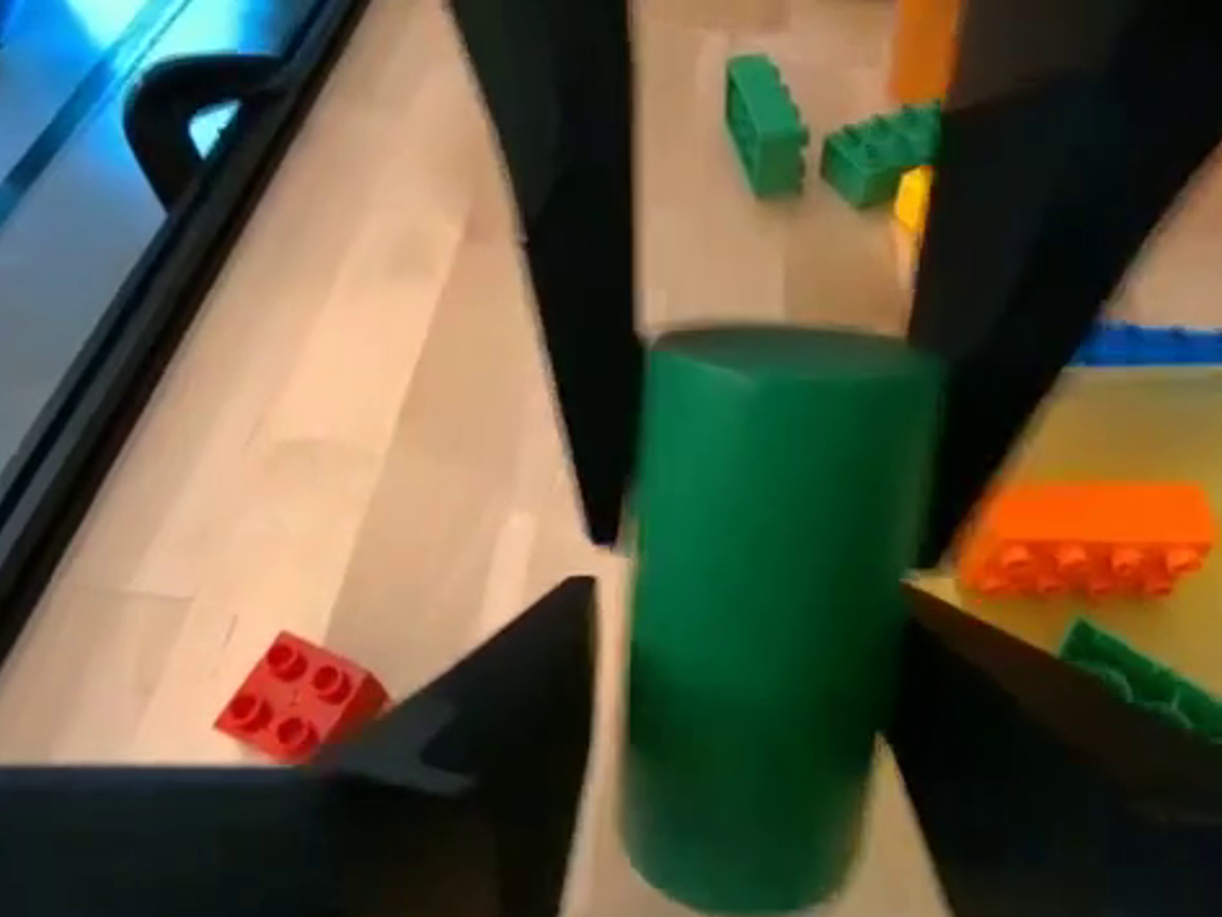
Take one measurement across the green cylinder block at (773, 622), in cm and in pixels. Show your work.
True size ≈ 2.8 cm
Opposite edges: (632, 608), (900, 635)
Size in the image = √((900 - 632)² + (635 - 608)²) = 269 px
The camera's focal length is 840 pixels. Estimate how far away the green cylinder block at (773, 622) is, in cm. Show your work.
Distance from the camera = focal length × true size / size in the image = 840 × 2.8 / 269 = 8.7 cm
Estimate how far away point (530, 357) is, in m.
0.33
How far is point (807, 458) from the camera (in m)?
0.08
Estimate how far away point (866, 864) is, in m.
0.22
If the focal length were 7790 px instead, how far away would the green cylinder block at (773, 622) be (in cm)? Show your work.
Distance from the camera = focal length × true size / size in the image = 7790 × 2.8 / 269 = 81.1 cm
